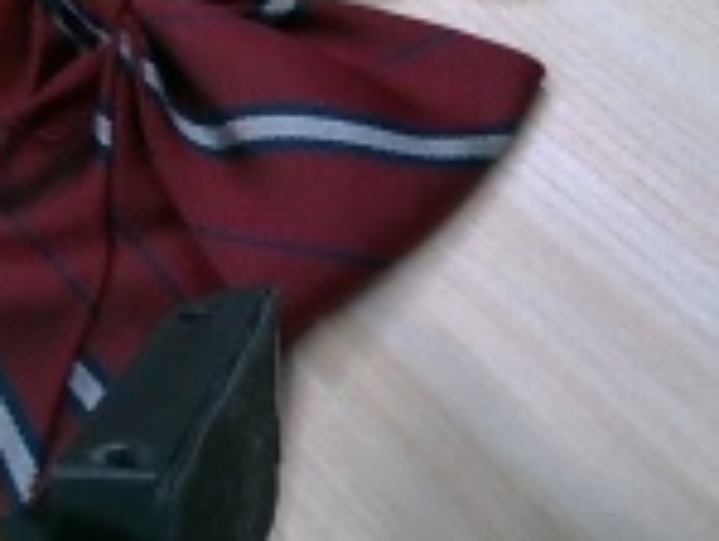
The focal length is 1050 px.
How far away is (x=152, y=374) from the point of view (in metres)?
0.084

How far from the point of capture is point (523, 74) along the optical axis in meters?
0.154

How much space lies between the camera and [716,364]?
0.135 meters

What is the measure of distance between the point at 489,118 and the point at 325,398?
47 mm

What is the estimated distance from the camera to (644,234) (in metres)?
0.145

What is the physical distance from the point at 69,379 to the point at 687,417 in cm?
8.6

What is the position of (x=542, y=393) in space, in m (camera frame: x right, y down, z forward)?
(0.025, 0.016, 0.139)

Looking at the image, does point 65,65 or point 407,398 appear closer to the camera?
point 407,398

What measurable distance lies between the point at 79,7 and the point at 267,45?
0.035m

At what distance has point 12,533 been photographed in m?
0.068

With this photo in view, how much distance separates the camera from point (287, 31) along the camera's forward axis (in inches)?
6.63

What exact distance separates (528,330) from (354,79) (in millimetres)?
44

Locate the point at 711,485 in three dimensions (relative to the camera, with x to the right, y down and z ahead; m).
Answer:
(0.044, 0.027, 0.129)

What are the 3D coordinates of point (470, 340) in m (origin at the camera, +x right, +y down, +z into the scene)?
(0.016, 0.010, 0.144)

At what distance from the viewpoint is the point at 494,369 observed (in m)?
0.142

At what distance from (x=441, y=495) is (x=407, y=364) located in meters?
0.019

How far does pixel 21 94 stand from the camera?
172 mm

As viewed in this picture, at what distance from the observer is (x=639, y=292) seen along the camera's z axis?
142mm

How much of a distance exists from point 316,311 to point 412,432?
22mm

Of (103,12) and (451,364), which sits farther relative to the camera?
(103,12)
